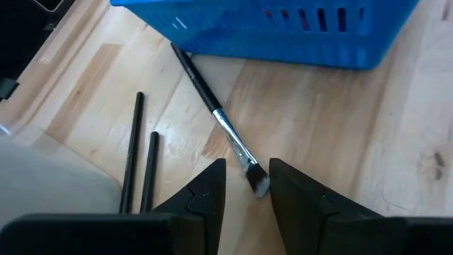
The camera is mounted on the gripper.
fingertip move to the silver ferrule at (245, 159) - Left 0.2 centimetres, up 0.8 centimetres and back 0.6 centimetres
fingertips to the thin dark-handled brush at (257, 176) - 1.2 centimetres
